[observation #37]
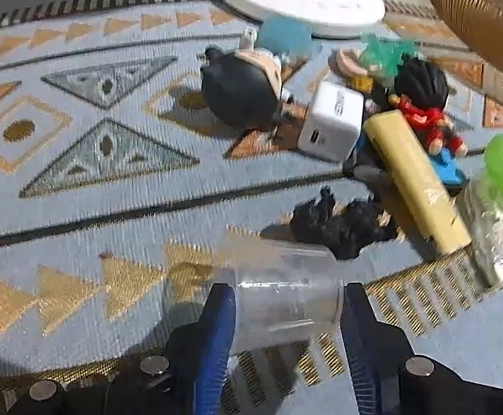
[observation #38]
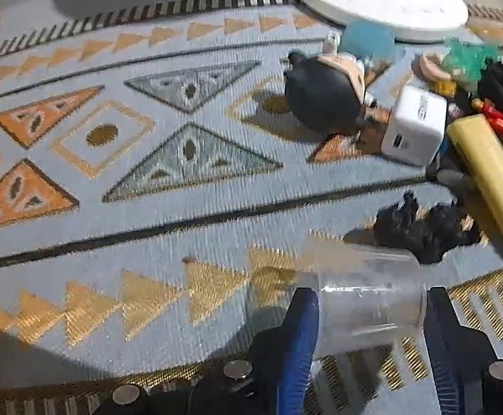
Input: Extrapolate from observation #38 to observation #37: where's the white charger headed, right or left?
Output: left
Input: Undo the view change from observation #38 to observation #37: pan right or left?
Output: left
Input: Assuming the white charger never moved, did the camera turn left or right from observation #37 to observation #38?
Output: left
